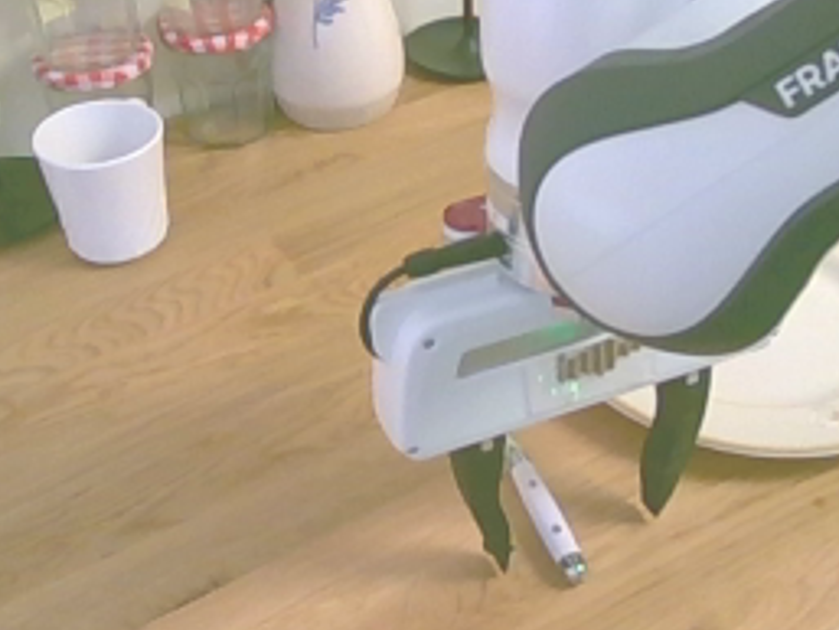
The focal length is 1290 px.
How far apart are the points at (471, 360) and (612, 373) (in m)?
0.072
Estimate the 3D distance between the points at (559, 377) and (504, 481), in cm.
6.4
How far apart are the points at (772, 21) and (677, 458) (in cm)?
34.1
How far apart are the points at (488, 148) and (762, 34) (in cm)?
19.8
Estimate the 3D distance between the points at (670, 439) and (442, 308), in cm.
16.4
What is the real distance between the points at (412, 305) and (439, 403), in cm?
4.7
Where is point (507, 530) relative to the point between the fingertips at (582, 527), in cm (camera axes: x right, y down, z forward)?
-4.0, -0.6, -3.6
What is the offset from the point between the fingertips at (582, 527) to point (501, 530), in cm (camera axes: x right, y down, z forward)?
-4.3, -0.6, -3.8
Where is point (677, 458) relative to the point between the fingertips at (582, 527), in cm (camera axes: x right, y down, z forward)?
4.5, -3.7, -1.6
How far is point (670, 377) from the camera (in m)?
0.597
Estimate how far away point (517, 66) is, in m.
0.480
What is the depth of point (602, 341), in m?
0.568
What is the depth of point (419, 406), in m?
0.547
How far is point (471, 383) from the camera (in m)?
0.552
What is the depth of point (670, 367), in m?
0.593
